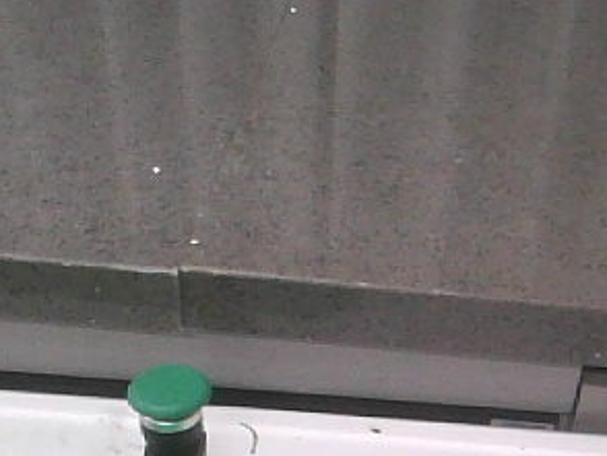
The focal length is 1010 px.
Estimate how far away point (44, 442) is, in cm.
55.4
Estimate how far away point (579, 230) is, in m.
0.619
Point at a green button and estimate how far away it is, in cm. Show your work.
Pixel: (168, 393)
Opposite edges: (129, 393), (211, 393)
Apparent size = 211 - 129 = 82 px
Actual size ≈ 3.8 cm
Distance from the camera = focal length * actual size / apparent size = 1010 * 3.8 / 82 = 46.8 cm
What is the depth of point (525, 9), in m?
0.946
